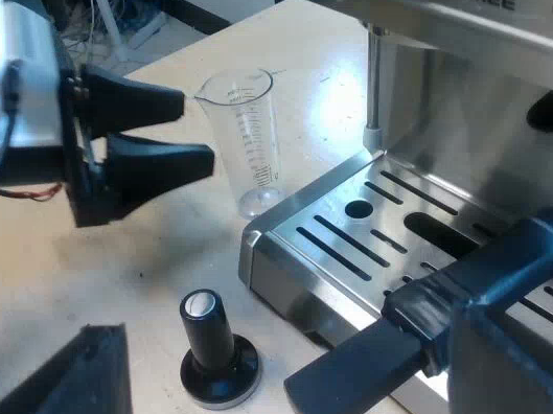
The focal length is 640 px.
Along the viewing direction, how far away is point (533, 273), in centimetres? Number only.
24.0
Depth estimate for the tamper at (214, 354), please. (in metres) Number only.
0.379
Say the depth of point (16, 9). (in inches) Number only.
14.3
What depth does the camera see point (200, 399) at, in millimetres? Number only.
387
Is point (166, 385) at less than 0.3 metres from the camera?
nope
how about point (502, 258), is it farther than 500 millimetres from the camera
nope
